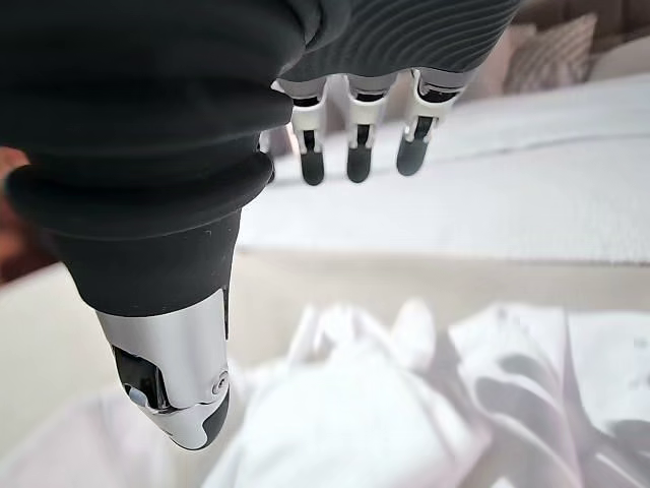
the point at (x=484, y=376) camera distance: 21 cm
proximity winner the point at (x=583, y=379) vs the point at (x=83, y=464): the point at (x=583, y=379)
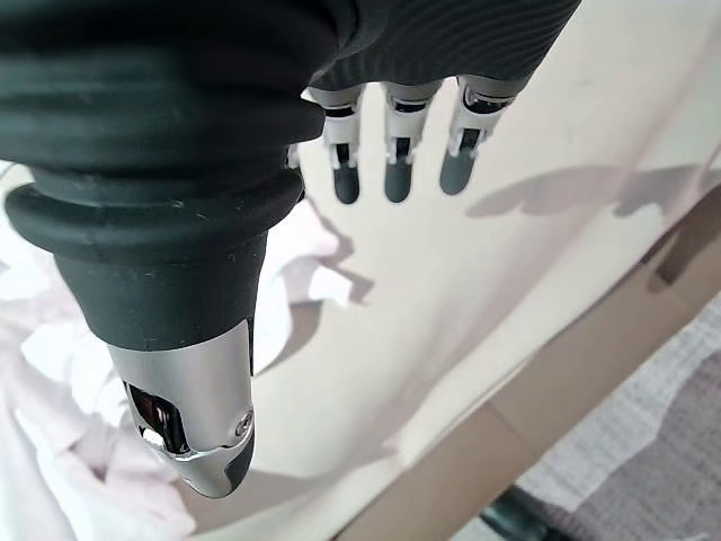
the point at (x=176, y=441) camera distance: 7 cm
proximity winner the point at (x=17, y=348) vs the point at (x=659, y=502): the point at (x=17, y=348)
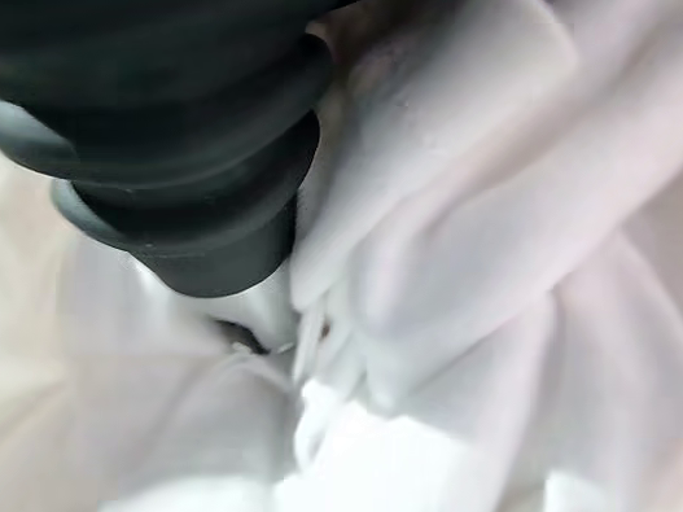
the point at (x=92, y=70) camera distance: 6 cm
